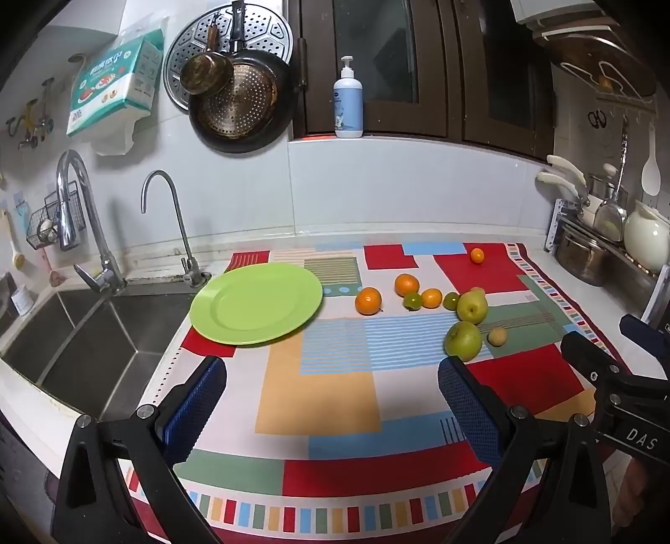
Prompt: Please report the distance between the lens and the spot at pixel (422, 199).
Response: 52.7 centimeters

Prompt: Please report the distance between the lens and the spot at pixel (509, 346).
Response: 29.7 centimeters

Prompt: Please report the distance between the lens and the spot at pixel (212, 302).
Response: 40.1 centimeters

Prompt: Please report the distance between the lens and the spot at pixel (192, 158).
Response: 45.2 centimeters

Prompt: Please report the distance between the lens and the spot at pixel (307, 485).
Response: 17.5 centimeters

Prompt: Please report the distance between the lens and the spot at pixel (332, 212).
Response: 54.0 centimeters

